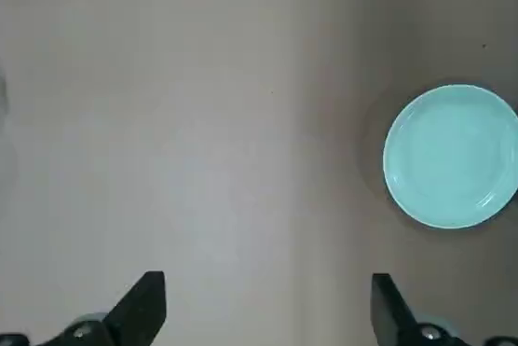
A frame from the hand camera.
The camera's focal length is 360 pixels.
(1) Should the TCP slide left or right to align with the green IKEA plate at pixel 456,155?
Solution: right
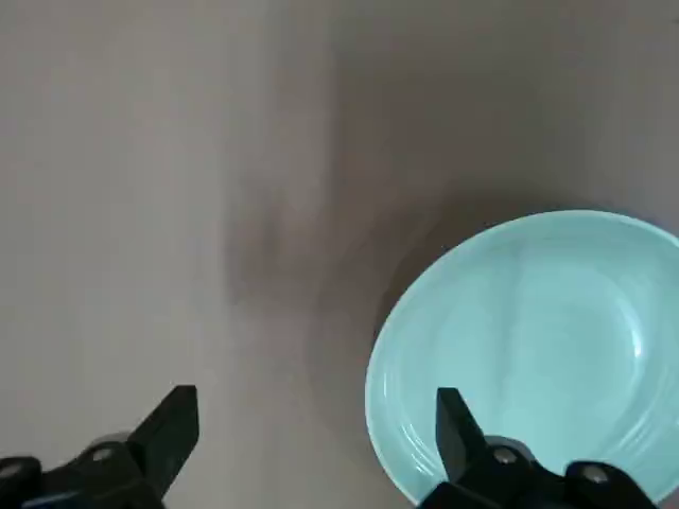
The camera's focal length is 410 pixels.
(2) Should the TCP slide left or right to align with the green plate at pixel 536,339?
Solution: right
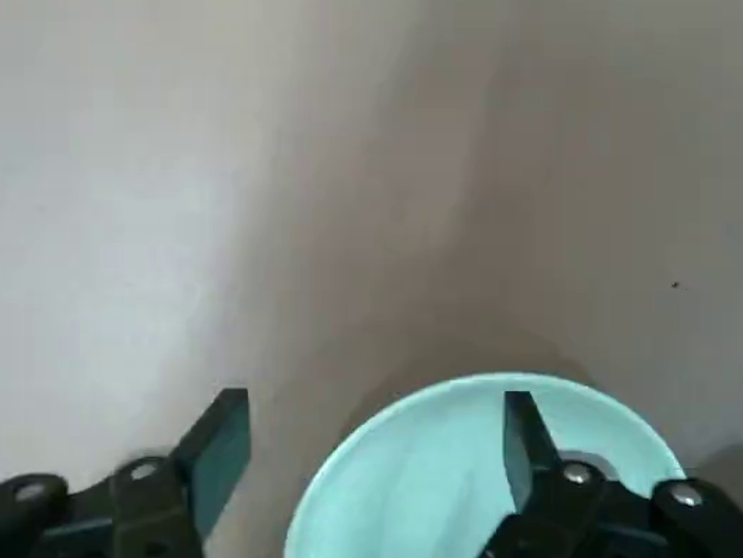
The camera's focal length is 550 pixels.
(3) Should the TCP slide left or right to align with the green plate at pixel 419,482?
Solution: right
